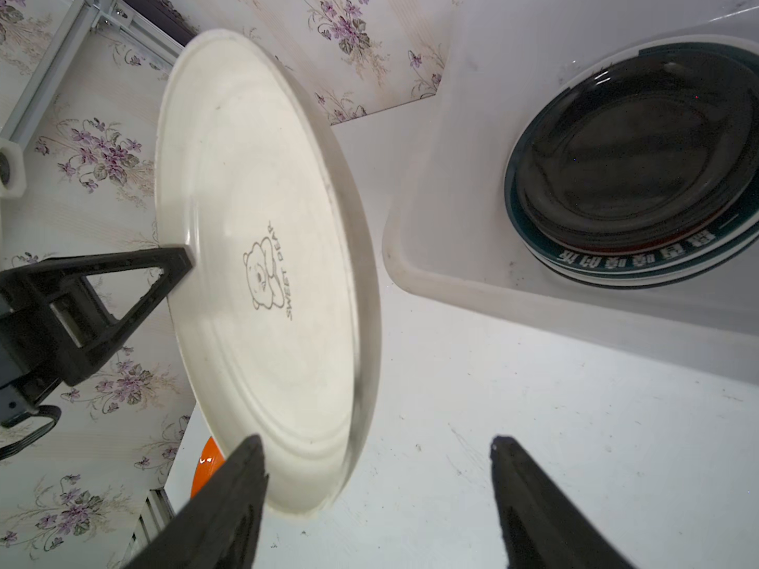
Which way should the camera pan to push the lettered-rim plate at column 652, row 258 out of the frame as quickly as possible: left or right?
left
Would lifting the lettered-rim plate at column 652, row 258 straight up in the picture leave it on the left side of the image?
no
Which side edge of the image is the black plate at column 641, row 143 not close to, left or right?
left
